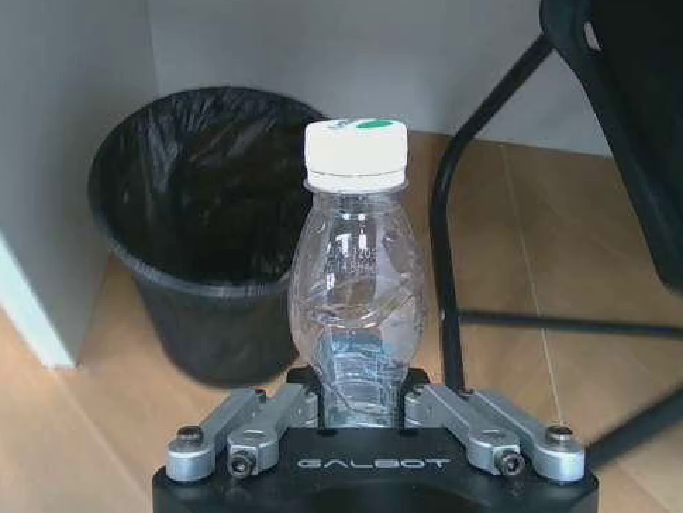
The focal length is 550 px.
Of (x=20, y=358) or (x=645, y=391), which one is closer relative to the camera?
(x=20, y=358)

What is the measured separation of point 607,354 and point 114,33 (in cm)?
74.9

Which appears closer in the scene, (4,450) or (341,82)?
(4,450)

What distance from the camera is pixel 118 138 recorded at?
1.611 feet

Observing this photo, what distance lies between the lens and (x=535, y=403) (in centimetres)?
68.9

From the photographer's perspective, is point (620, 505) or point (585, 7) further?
point (620, 505)

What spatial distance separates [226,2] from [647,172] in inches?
25.40

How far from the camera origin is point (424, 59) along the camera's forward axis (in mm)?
872

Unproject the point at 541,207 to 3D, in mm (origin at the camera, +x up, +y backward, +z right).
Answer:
(80, -904, 326)

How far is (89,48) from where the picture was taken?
559 mm

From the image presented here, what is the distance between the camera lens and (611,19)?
434mm

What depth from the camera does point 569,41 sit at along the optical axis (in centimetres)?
43.9

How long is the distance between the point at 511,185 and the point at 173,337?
0.62 m

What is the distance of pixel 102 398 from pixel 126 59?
16.58 inches

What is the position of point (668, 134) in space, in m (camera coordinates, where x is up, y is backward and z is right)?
(0.074, -0.335, 0.198)

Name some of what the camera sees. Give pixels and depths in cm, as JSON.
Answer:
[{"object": "black-lined waste bin", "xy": [200, 220], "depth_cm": 64.4}]

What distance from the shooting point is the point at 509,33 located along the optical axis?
2.741 ft

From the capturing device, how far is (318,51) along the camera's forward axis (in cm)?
85.4
